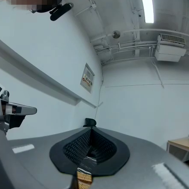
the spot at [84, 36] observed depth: 1.22 meters
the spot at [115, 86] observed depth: 1.81 meters
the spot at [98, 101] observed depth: 1.78 meters
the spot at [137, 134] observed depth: 1.12 meters
